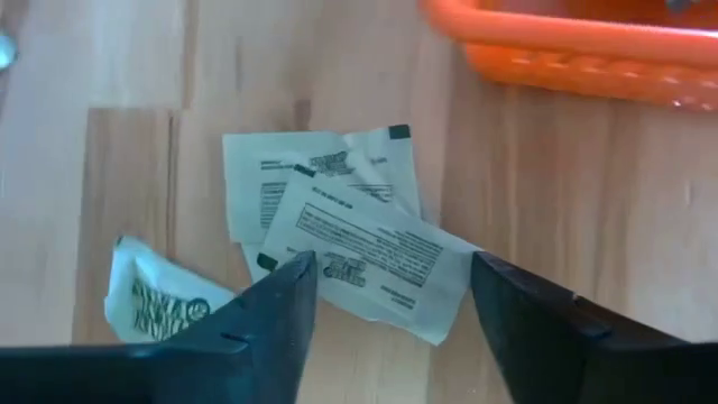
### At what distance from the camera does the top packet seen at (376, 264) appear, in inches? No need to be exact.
4 inches

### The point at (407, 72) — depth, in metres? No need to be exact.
0.10 metres

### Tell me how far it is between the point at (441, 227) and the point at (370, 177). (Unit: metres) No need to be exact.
0.02 metres

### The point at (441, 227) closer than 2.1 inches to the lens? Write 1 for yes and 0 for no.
0

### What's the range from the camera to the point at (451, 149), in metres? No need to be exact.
0.10 metres

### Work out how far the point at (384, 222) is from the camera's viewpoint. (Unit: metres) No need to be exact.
0.10 metres

